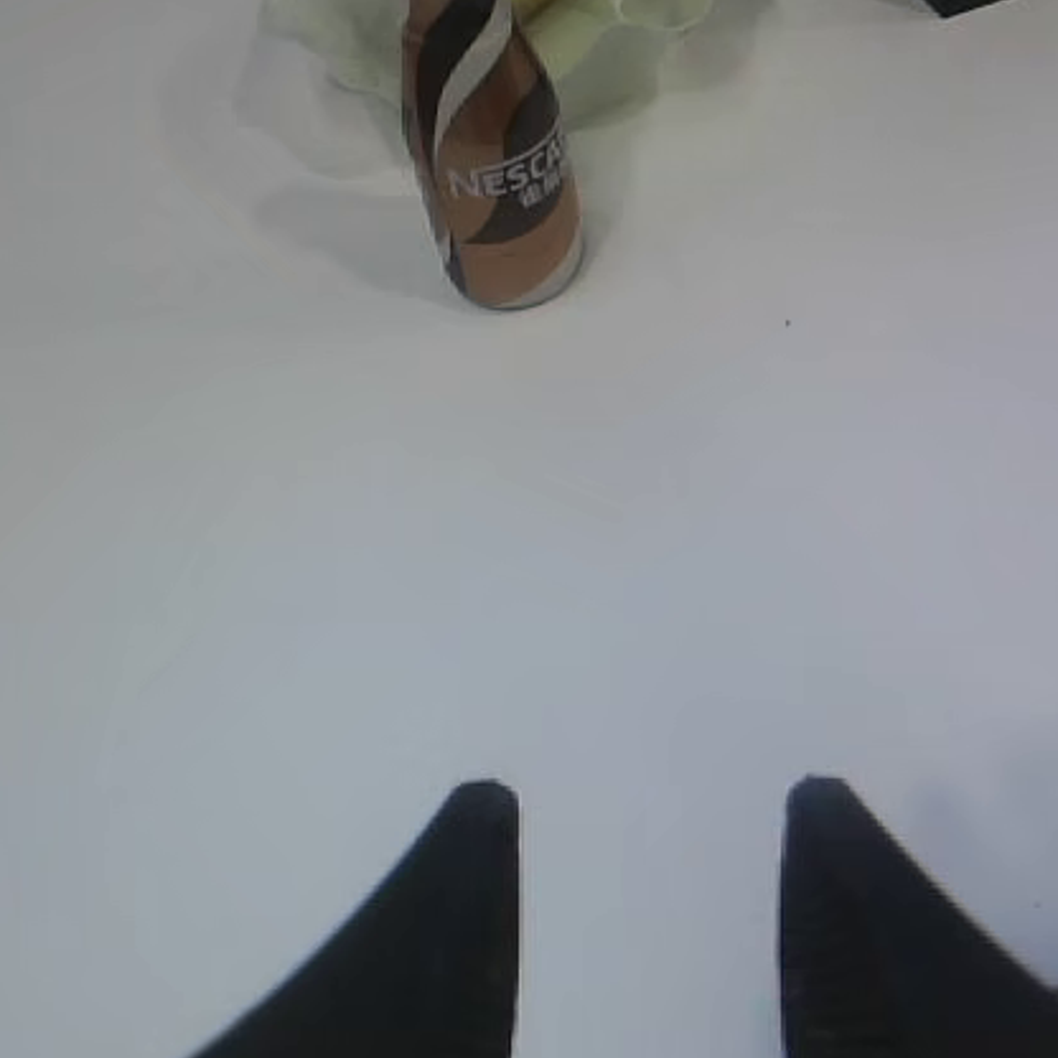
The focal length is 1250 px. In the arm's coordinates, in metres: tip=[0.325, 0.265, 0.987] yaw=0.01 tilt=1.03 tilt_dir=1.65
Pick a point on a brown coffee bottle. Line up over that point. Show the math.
Brown coffee bottle: at (484, 136)
Going straight down, the gripper lands: below the image
Error right in the image ≈ -0.070 m
Error up in the image ≈ 0.327 m
Image right, in the arm's axes = (cos(yaw), sin(yaw)) = (cos(0.01), sin(0.01)) = (1.000, 0.010)
Image up, in the arm's axes = (-sin(yaw), cos(yaw)) = (-0.010, 1.000)
Move = error right × image right + error up × image up = -0.070 × (1.000, 0.010) + 0.327 × (-0.010, 1.000) = (-0.073, 0.326) m
Target = tip + move = (0.325, 0.265) + (-0.073, 0.326) = (0.252, 0.591) m
Length of the move = √((-0.073)² + 0.326²) = 0.334 m
Lined up to begin with (within 0.02 m)? 0.334 ≥ 0.02, so no
